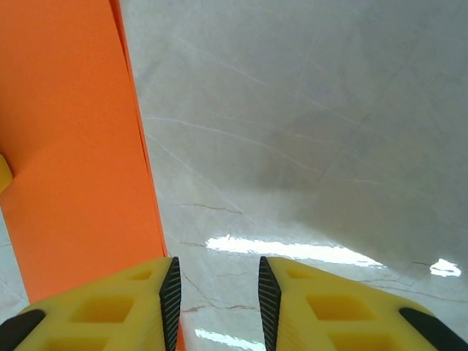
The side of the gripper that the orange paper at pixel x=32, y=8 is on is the left.
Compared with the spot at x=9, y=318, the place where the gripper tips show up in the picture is higher.
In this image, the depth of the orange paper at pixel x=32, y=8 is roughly 134 millimetres.
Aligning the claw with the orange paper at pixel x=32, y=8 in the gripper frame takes 75 millimetres to the left and 63 millimetres up.
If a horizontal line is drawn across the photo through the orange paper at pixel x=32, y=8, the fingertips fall below it.
